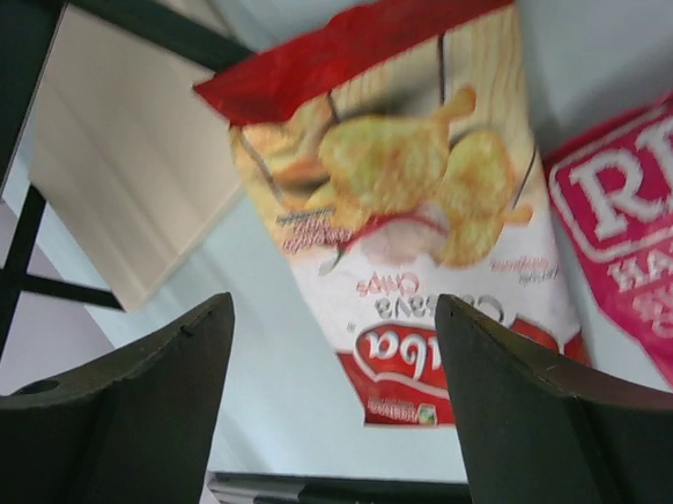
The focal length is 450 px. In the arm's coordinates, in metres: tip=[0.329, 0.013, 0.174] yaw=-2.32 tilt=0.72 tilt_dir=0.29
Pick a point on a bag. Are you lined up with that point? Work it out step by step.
Bag: pixel (386, 158)
Where the gripper would land if it went straight down: (476, 184)
Gap right in the picture: about -0.044 m
Gap up in the picture: about 0.009 m
Picture right, in the arm's axes = (cos(yaw), sin(yaw)) = (cos(-2.32), sin(-2.32)) = (-0.681, -0.732)
Picture up, in the arm's axes = (-sin(yaw), cos(yaw)) = (0.732, -0.681)
Move = gap right * picture right + gap up * picture up = -0.044 * (-0.681, -0.732) + 0.009 * (0.732, -0.681) = (0.037, 0.026) m
New position = tip + move = (0.329, 0.013) + (0.037, 0.026) = (0.366, 0.039) m
Length of the move = sqrt(0.037^2 + 0.026^2) = 0.045 m
Lined up (within 0.02 m)? 0.045 >= 0.02, so no
